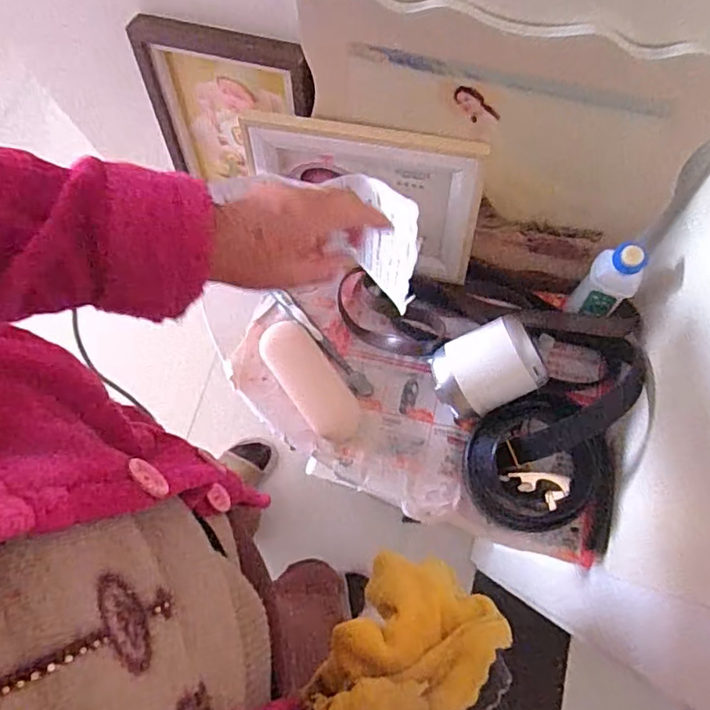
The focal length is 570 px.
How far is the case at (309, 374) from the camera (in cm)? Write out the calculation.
Endpoints: (271, 324), (353, 439)
True size ≈ 13.8 cm
Size in the image = √((353 − 271)² + (439 − 324)²) = 141 px
Depth = focal length × true size ÷ size in the image = 570 × 13.8 ÷ 141 = 55.8 cm
